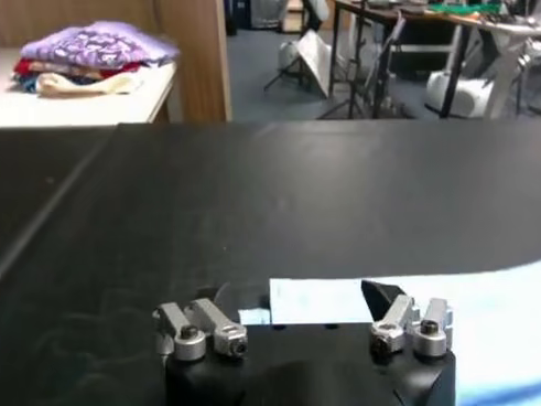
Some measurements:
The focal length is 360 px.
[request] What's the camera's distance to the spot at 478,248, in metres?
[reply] 0.330 metres
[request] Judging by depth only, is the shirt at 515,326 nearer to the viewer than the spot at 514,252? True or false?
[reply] true
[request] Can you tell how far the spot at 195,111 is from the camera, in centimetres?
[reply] 107.3 centimetres
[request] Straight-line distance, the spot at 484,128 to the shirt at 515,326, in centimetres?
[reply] 40.4 centimetres
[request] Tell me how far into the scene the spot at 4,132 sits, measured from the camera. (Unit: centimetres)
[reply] 53.6 centimetres
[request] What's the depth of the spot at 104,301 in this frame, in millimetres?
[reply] 281 millimetres
